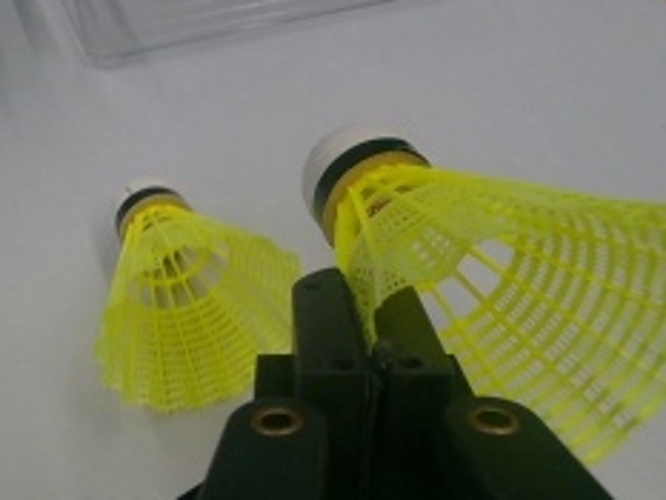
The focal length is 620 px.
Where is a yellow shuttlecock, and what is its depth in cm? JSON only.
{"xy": [198, 310], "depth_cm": 21.1}
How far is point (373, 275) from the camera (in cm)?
9.9
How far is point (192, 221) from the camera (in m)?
0.197
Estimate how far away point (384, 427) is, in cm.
7.9
